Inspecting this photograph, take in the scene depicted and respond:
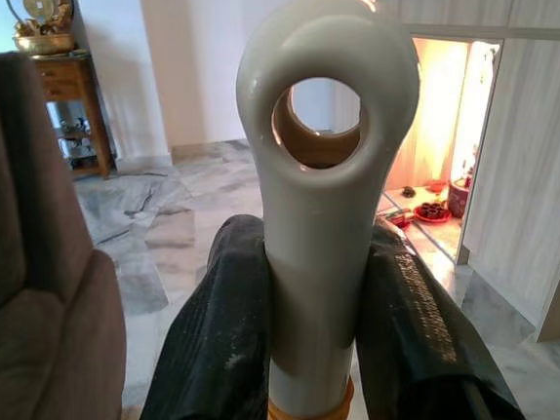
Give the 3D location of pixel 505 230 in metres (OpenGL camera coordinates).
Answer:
(0.652, -0.060, -1.148)

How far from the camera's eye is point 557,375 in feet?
3.21

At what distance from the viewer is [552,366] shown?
39.55 inches

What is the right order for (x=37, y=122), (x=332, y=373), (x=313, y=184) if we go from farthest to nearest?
(x=37, y=122) → (x=332, y=373) → (x=313, y=184)

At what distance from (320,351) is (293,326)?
1.0 cm

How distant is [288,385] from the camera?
0.09 m

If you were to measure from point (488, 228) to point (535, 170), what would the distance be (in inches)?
10.17

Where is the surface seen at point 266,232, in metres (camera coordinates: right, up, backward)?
(-0.003, -0.004, -0.076)

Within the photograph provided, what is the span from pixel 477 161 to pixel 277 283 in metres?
1.32

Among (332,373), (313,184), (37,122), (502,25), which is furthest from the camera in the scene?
(502,25)

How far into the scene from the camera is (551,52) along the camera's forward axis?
3.048 ft

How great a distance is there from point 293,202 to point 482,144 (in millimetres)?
1304

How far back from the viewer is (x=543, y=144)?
98.0cm

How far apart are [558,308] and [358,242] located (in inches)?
47.58

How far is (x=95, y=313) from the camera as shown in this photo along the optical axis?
0.80 metres

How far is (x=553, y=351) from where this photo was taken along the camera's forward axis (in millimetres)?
1049

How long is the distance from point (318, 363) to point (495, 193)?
1255mm

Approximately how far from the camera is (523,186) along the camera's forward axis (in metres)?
1.06

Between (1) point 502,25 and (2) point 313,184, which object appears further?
(1) point 502,25

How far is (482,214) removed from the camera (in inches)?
48.95

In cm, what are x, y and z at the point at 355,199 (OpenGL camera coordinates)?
(1.2, 0.2, -6.5)

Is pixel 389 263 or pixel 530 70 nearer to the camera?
pixel 389 263

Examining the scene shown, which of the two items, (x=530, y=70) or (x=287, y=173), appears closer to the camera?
(x=287, y=173)
